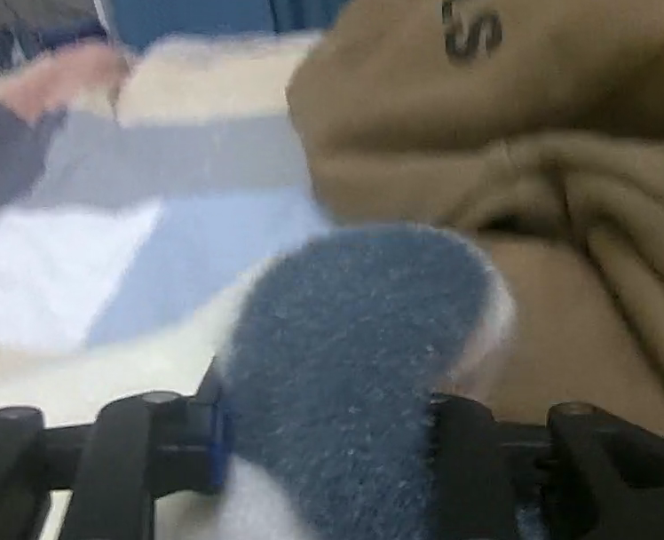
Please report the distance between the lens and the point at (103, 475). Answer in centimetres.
Around 7.4 cm
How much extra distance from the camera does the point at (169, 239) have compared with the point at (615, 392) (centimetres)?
Around 20.6 cm
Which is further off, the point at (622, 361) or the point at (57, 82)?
The point at (57, 82)
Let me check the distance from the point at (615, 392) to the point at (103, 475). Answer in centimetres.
Around 23.8 cm
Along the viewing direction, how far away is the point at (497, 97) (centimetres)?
Around 35.0 cm
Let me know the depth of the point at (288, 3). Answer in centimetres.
Around 200.6 cm
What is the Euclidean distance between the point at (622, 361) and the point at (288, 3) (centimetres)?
Around 197.5 cm
